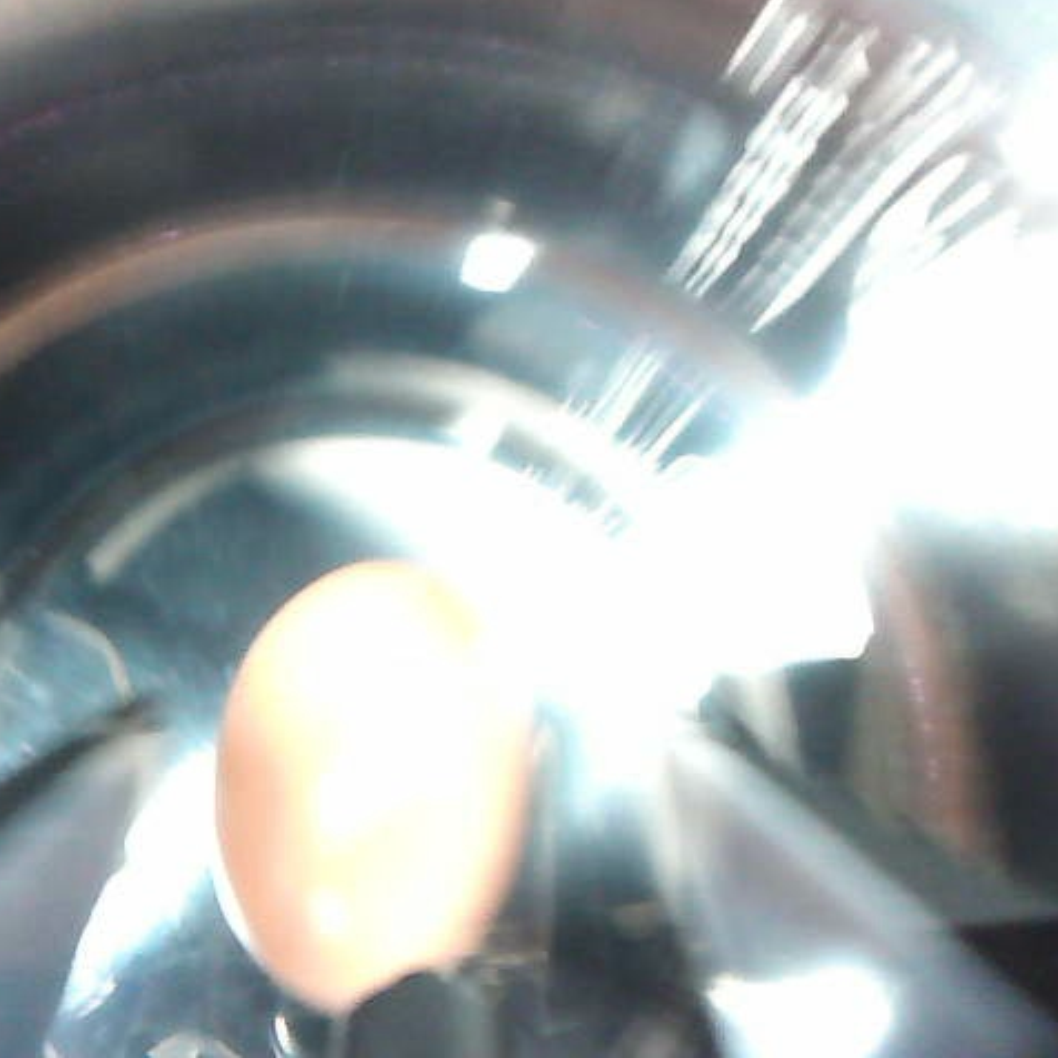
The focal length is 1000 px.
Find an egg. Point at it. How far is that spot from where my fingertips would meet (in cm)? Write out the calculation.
Where the fingertips would meet: pixel (408, 714), depth ≈ 13.4 cm
Egg: pixel (374, 803), depth ≈ 15.1 cm
Ahead = object depth - fingertip depth = 15.1 - 13.4 = 1.7 cm
Right of the fingertips ≈ -0.5 cm
Down from the fingertips ≈ 1.7 cm
Distance = √(ahead² + right² + down²) = √(1.7² + (-0.5)² + 1.7²) = 2.5 cm
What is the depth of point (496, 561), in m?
0.20
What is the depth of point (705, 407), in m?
0.18
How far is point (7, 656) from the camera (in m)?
0.19
